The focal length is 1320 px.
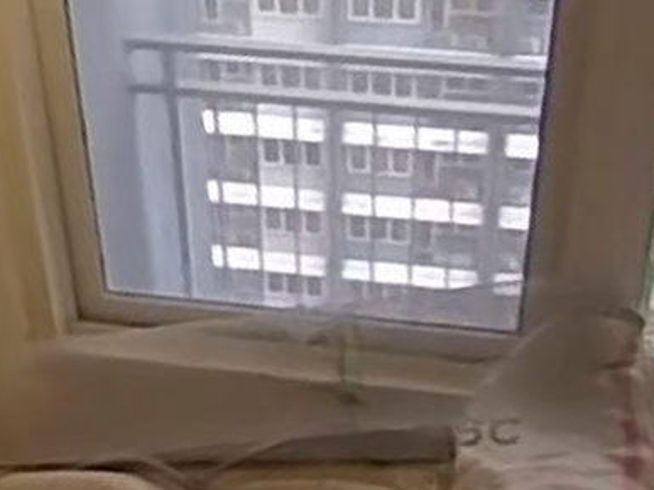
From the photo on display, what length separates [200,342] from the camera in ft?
7.327

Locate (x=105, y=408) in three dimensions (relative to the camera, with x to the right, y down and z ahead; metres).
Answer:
(-0.385, 0.284, 2.265)

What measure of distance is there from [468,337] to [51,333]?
70.7cm

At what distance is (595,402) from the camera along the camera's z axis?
6.451 feet

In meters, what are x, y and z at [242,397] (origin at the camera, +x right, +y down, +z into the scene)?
(-0.136, 0.247, 2.107)

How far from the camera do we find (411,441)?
6.662 ft

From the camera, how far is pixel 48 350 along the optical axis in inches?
89.32

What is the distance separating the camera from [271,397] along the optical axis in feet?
6.817

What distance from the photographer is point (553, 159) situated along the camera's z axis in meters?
1.943

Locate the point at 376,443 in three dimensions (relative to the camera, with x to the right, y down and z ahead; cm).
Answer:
(7.6, 31.0, 204.3)

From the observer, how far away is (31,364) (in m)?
2.288

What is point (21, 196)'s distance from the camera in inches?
83.19

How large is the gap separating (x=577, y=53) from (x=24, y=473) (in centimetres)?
99.6

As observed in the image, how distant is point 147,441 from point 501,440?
2.072 ft

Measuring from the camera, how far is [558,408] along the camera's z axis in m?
1.995

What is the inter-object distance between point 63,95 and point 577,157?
30.95 inches
